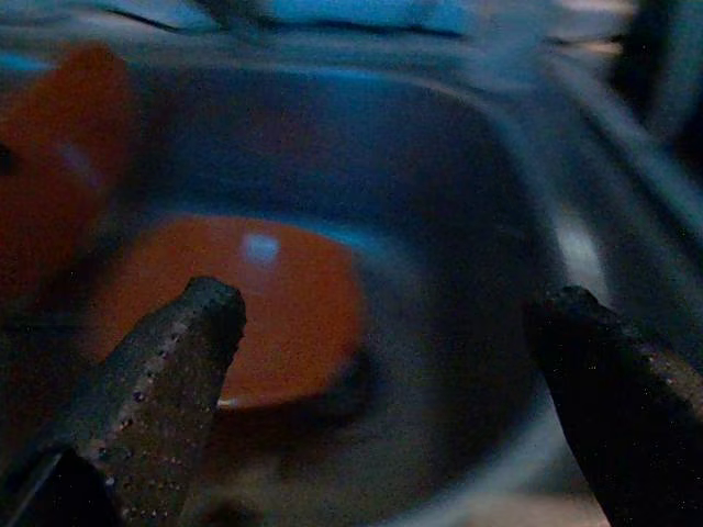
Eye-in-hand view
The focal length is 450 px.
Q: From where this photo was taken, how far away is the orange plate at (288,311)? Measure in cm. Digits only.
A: 34.7
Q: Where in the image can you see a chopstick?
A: Not in this picture
